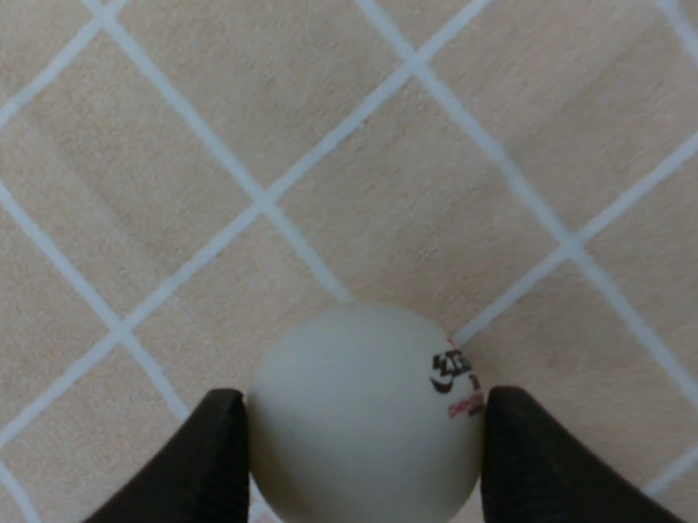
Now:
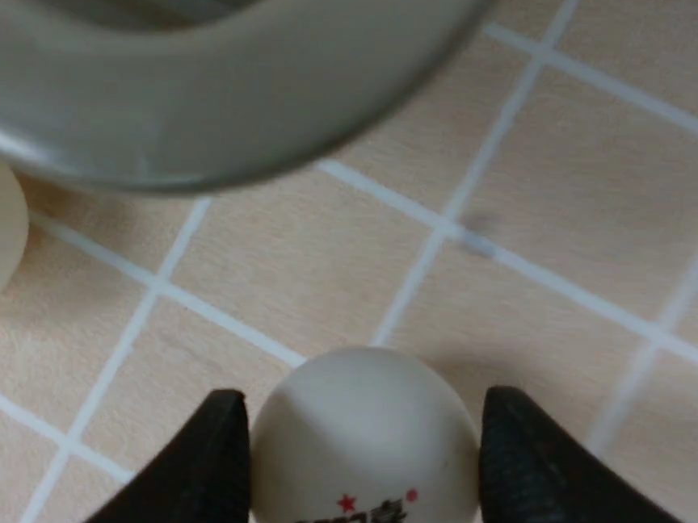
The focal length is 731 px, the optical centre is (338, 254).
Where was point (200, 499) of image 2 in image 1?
on the gripper
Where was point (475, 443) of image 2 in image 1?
on the gripper
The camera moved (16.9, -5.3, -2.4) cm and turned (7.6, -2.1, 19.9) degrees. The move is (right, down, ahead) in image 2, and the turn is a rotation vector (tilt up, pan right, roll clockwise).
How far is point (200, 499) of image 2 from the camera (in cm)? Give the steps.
In image 1: it moves with the camera, so can't triangulate
Depth ≈ 8.6 cm
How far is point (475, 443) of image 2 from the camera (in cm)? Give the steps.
In image 1: it moves with the camera, so can't triangulate
Depth ≈ 11.4 cm
